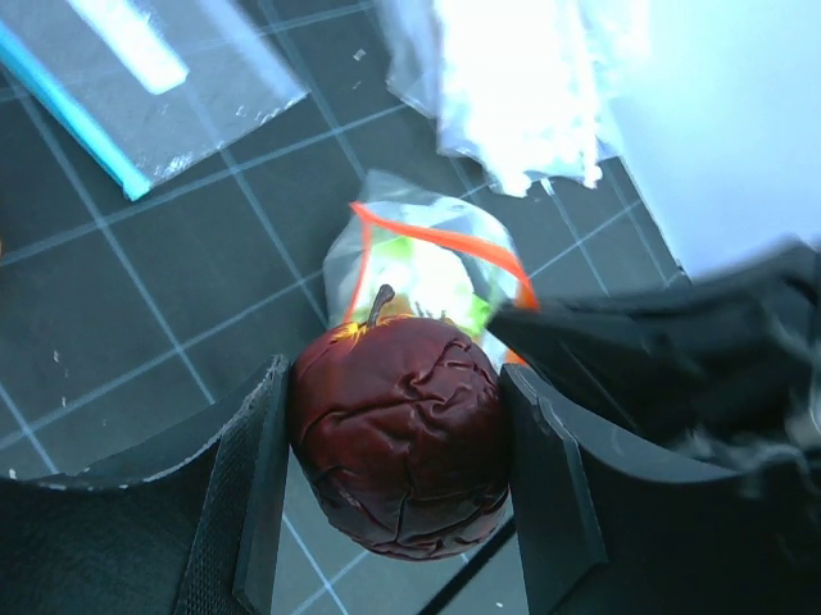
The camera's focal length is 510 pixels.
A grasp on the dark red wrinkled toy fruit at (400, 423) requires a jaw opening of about 0.054 m.
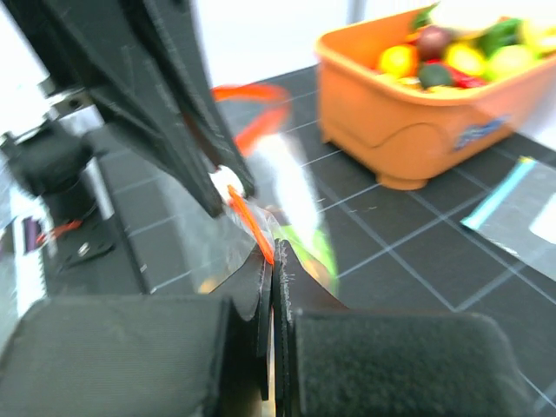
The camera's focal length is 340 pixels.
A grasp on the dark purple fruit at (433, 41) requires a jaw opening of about 0.047 m.
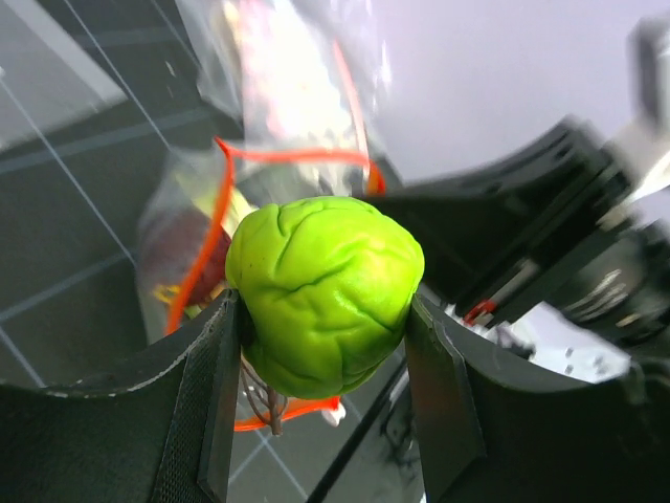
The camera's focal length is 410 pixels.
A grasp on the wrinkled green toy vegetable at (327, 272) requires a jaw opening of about 0.054 m.
